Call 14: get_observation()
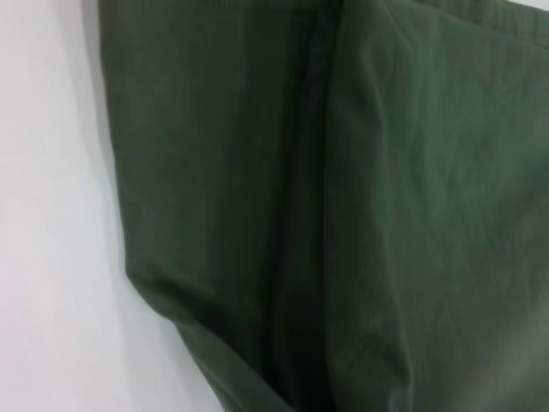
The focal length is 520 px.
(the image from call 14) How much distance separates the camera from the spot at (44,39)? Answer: 14.6 cm.
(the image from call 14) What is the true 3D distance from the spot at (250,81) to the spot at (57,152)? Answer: 7.6 cm.
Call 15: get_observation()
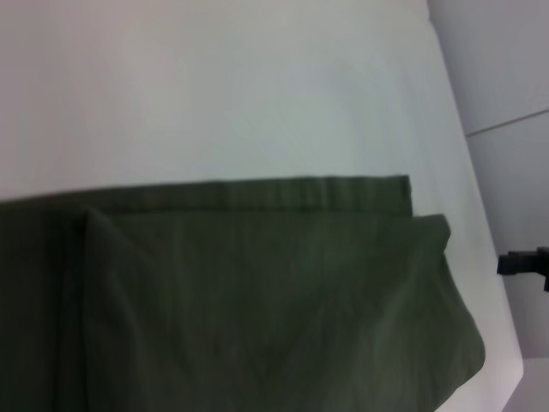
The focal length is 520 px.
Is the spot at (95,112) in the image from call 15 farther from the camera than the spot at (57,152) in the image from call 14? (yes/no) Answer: Yes.
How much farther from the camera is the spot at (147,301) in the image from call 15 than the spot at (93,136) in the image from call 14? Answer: 9.0 cm.
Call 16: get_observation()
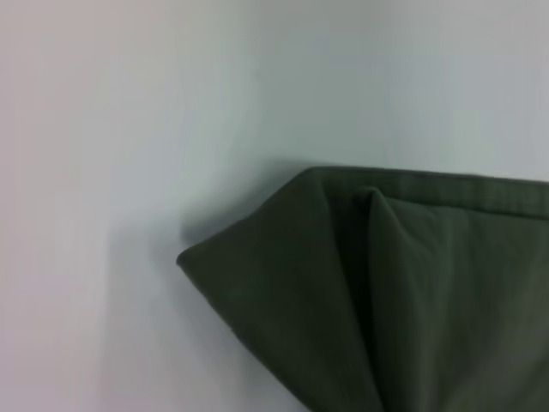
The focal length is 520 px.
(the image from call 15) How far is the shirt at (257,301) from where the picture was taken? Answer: 32.5 cm.
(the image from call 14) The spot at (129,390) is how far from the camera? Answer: 16.4 cm.
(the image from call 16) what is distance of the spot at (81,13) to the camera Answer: 19.0 cm.
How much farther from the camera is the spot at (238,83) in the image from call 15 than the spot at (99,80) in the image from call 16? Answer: 18.6 cm.
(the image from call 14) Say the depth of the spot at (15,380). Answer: 14.4 cm.
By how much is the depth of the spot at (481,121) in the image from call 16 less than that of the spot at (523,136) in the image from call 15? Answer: 52.8 cm.
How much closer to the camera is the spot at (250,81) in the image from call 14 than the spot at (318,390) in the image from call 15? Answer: 15.1 cm.
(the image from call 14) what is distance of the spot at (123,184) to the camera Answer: 16.1 cm.
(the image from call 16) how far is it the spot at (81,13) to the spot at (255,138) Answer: 8.1 cm.
